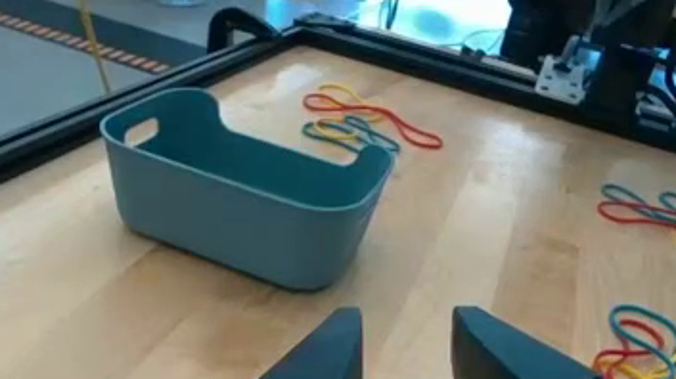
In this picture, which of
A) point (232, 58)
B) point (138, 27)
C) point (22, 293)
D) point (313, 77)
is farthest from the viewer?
point (138, 27)

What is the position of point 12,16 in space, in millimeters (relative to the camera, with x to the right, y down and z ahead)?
(-1727, -915, 3387)

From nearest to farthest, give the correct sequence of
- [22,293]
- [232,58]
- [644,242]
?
[22,293], [644,242], [232,58]

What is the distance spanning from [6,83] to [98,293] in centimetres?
273.9

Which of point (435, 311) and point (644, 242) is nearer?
point (435, 311)

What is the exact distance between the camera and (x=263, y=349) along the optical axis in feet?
0.97

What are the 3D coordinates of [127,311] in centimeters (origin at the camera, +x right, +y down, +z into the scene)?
(-10.3, 6.0, 30.3)

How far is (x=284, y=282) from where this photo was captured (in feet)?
1.09

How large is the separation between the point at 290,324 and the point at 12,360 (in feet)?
0.41

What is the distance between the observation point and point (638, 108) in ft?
2.25

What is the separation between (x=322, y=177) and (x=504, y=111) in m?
0.34

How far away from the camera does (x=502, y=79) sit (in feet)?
2.37

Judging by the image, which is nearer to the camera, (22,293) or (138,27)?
(22,293)

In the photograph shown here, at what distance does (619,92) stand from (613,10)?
0.22 meters

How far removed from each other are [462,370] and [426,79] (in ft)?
2.16

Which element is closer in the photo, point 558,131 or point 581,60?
point 558,131

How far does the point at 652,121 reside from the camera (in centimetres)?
67.5

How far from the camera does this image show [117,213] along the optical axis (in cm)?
37.6

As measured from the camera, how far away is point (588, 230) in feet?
1.52

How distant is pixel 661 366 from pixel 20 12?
12.538ft

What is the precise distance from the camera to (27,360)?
0.866 ft

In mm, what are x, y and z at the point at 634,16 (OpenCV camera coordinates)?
(222, -129, 467)

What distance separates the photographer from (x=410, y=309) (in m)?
0.34
